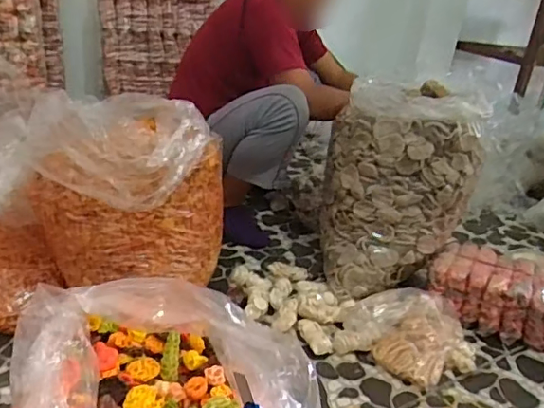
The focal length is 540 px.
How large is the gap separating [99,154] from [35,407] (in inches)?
19.64

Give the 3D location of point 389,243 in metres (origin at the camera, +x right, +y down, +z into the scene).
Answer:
(0.280, 0.093, 1.285)

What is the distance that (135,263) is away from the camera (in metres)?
1.058

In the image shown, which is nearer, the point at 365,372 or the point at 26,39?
the point at 365,372

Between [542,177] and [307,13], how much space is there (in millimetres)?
1091

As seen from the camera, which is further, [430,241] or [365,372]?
[430,241]

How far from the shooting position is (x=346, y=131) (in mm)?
1317

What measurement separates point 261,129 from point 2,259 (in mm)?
657

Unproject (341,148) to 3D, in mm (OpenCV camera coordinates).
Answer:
(171, -136, 1330)

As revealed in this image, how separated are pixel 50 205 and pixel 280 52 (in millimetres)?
675

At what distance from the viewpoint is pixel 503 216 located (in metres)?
1.859

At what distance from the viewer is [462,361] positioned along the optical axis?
1.155 metres

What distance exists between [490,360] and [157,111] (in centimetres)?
89.9

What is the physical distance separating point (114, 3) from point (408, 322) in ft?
4.377

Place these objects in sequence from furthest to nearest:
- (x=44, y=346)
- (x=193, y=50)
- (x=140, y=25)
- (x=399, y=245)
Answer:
(x=140, y=25), (x=193, y=50), (x=399, y=245), (x=44, y=346)

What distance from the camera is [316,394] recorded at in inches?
23.45

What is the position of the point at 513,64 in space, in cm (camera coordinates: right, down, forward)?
(100.1, -58.0, 224.6)

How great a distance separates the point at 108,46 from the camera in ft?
5.924

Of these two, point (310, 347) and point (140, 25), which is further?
point (140, 25)

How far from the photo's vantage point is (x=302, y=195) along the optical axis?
1695 mm

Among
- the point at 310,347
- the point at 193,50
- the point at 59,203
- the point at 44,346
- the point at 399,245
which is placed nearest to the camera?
the point at 44,346

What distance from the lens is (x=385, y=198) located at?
1.258 metres

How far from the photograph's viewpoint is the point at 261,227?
1611mm
